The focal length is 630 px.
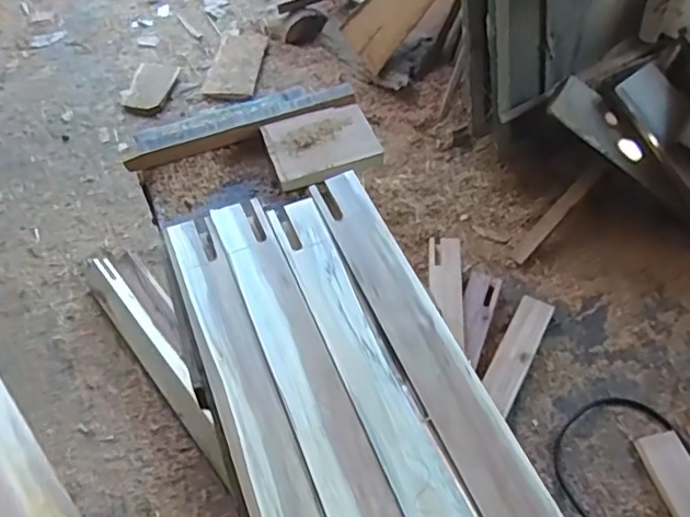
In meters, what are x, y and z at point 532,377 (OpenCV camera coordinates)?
(0.346, 0.219, 1.153)

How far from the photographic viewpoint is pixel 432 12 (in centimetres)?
153.7

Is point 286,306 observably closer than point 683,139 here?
Yes

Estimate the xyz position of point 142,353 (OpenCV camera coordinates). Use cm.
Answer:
(-39.2, 18.4, 121.1)

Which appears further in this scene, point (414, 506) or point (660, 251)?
point (660, 251)

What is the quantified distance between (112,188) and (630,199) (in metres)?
1.178

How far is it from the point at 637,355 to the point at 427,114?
0.737 meters

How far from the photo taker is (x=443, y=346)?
0.627 metres

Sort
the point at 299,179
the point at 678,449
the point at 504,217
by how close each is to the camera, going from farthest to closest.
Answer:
the point at 504,217, the point at 678,449, the point at 299,179

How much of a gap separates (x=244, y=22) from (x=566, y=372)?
1377 millimetres

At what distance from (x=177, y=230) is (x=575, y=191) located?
92.1cm

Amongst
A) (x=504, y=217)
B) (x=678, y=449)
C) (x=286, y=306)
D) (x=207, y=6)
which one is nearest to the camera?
(x=286, y=306)

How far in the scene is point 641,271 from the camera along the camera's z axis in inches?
50.35

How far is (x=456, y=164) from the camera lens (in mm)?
1475

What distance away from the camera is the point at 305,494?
55.0 cm

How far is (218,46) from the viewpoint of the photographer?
6.002 feet

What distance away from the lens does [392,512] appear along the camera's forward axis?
53.6 cm

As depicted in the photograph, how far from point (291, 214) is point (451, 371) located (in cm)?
27.8

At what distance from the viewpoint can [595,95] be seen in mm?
1272

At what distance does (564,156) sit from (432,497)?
95.5cm

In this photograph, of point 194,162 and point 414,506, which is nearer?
point 414,506

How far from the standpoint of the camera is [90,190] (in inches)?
60.36

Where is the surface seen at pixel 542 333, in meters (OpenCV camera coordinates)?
(0.376, 0.143, 1.190)
